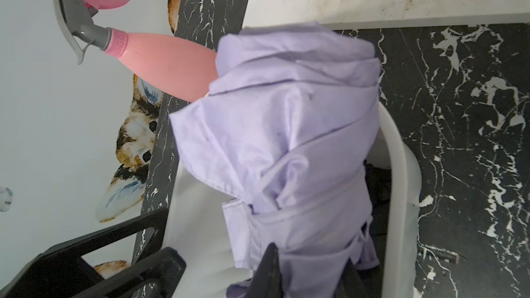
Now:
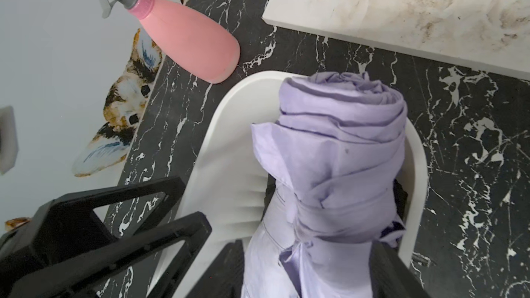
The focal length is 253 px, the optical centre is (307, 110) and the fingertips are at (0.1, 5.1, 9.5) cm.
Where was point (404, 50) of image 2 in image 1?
[388, 23]
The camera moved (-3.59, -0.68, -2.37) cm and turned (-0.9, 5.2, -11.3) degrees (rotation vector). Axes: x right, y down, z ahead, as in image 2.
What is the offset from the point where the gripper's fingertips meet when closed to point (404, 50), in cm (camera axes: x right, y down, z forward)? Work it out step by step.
Same point in image 1: (388, 23)
Lens distortion: small
With the camera's turn undone = (388, 23) rotated by (0.9, -5.2, 11.3) degrees = (379, 36)
Disparity in x = 379 - 404 = -25 px
Pixels from centre = 379 - 307 = 72 px
Depth = (focal length * move right - pixels from centre * move ahead) / disparity = (253 * (-3.59) - 72 * (-2.37)) / (-25) = (-908.27 - (-170.64)) / (-25) = -737.63 / (-25) = 29.5 cm
Right of the camera: about 11.3 cm
Down from the camera: about -6.5 cm
From the fingertips = (right, down, depth) - fingertips = (11.3, -6.5, 29.5) - (0.1, 5.1, 9.5) = (11.2, -11.6, 20.0) cm
Is that point where the fingertips would close? no
